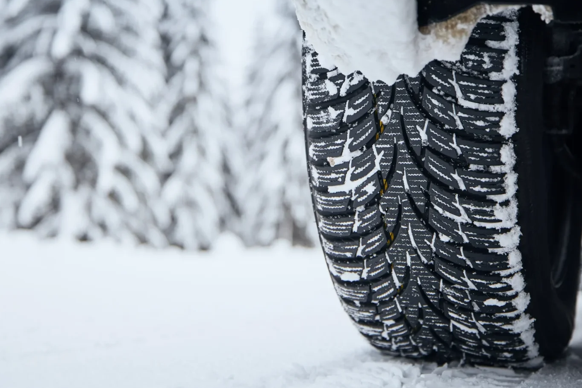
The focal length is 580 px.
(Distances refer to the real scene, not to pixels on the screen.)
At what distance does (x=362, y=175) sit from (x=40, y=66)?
1142 cm

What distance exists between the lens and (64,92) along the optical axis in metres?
11.4

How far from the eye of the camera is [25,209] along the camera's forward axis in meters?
11.1

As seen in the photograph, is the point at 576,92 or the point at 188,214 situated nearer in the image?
the point at 576,92

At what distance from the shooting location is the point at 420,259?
1334mm

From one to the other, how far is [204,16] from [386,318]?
15445 mm

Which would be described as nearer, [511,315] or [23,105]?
[511,315]

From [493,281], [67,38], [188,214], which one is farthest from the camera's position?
[188,214]

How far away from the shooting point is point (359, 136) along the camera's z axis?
4.24 ft

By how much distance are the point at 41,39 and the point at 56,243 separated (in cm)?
587

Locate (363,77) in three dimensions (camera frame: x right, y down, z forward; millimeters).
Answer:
(156, -256, 1264)

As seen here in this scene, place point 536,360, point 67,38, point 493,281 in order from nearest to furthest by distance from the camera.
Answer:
point 493,281, point 536,360, point 67,38

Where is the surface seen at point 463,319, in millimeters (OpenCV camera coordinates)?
(403, 294, 1385)

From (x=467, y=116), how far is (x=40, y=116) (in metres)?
11.7

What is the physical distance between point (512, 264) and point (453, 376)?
0.34 m

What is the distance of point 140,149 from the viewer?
12.1 metres

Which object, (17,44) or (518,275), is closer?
(518,275)

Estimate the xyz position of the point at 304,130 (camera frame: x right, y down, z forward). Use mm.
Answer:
(33, -157, 1422)

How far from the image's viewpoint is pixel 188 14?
51.4ft

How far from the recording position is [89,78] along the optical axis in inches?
443

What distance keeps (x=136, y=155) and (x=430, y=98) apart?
11670mm

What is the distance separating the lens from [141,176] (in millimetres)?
12372

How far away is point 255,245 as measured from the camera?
53.7 feet
